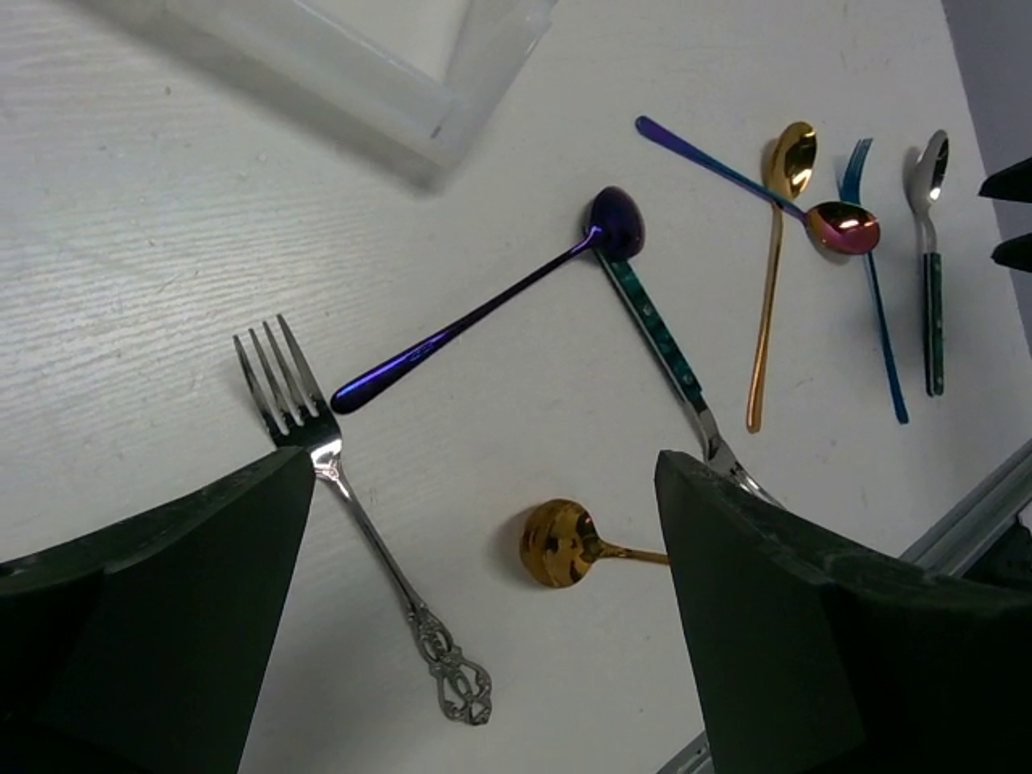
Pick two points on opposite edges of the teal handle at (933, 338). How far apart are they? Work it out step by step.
Actual size: about 11.5 cm
Edge pixels: (932, 253), (935, 395)
Apparent size = sqrt((935 - 932)^2 + (395 - 253)^2) = 142 px
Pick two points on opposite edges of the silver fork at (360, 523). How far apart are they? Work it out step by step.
Actual size: about 20.1 cm
Edge pixels: (249, 329), (477, 725)
Apparent size = sqrt((477 - 249)^2 + (725 - 329)^2) = 457 px
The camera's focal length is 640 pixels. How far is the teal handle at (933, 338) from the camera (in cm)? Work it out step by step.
Distance = focal length * actual size / apparent size = 640 * 11.5 / 142 = 51.8 cm
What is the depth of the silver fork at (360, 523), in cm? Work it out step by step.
Distance = focal length * actual size / apparent size = 640 * 20.1 / 457 = 28.1 cm
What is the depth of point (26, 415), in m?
0.21
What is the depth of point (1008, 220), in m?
0.61
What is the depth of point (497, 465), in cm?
30.5
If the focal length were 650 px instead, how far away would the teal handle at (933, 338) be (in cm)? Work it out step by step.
Distance = focal length * actual size / apparent size = 650 * 11.5 / 142 = 52.6 cm
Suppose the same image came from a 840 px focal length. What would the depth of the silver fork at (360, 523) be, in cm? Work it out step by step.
Distance = focal length * actual size / apparent size = 840 * 20.1 / 457 = 36.9 cm
